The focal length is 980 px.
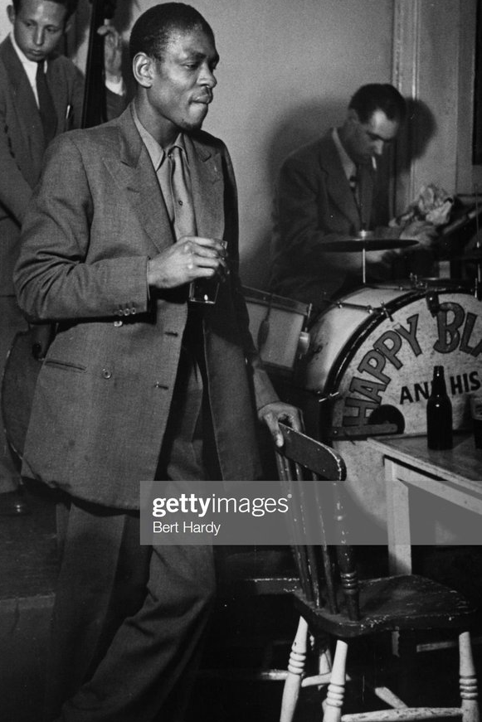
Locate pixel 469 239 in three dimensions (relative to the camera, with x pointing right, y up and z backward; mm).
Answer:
(998, 532, -4300)

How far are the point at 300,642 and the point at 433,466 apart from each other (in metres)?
0.60

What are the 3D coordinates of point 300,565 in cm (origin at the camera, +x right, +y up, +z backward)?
(15, -51, -246)

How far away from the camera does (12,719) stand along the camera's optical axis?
2.74 metres

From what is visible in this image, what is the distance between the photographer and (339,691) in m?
2.32

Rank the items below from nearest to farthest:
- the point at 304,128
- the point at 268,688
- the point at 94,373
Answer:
the point at 94,373, the point at 268,688, the point at 304,128

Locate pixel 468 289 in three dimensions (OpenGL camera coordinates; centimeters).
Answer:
(77, 24, -336)

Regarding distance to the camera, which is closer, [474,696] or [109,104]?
[474,696]

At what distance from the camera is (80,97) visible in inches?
142

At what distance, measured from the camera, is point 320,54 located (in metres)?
4.04

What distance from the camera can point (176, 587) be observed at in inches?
89.7

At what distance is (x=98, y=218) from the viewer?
2.25 metres

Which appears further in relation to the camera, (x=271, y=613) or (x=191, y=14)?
(x=271, y=613)

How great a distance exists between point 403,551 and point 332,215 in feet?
5.89

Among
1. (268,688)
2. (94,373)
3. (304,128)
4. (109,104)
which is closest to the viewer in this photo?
(94,373)

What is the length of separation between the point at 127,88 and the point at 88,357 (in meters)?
1.77

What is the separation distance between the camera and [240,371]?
7.94 feet

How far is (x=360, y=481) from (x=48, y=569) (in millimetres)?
1093

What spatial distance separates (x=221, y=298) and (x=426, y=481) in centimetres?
85

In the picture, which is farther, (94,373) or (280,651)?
(280,651)

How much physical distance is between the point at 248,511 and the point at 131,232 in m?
0.94

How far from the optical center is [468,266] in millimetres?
4443

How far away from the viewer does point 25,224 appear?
225 centimetres
